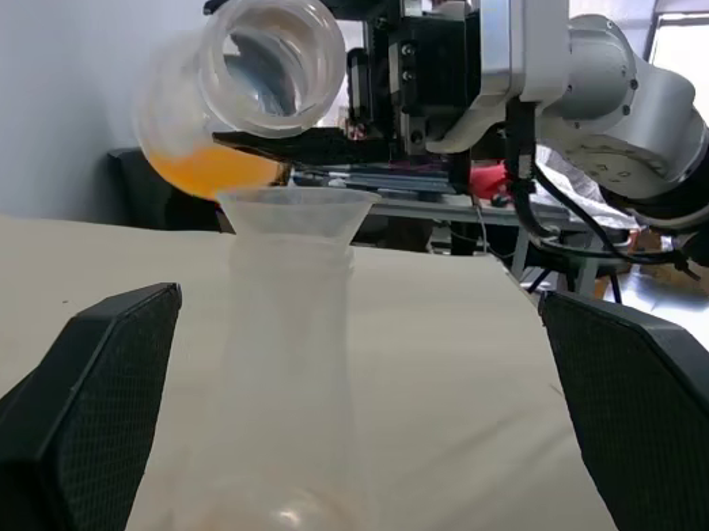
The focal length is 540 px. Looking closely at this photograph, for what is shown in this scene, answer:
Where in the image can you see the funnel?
[298,212]

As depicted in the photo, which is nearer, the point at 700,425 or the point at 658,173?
the point at 700,425

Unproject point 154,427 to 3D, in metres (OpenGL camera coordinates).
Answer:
(-0.033, -0.027, -0.087)

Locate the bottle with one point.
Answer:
(284, 406)

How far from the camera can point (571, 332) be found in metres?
0.09

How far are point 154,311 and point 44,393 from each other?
1.03 inches

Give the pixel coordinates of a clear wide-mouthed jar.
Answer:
[245, 95]

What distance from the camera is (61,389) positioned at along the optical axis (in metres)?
0.06

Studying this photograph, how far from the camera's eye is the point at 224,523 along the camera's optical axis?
9.28 inches

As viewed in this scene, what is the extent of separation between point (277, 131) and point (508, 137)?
3.84 inches

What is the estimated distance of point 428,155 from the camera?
24.0cm

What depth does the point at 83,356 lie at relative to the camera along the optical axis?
0.211 ft

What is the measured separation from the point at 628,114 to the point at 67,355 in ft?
0.94

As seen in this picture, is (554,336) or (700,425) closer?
(700,425)

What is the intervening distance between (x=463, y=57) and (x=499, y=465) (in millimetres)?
220

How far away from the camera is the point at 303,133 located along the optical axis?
229 millimetres

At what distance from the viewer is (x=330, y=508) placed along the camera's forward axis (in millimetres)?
254

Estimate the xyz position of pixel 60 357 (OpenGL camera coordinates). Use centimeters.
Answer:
(-3.8, -1.2, -6.6)

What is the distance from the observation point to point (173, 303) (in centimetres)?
9.8

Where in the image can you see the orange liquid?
(204, 169)
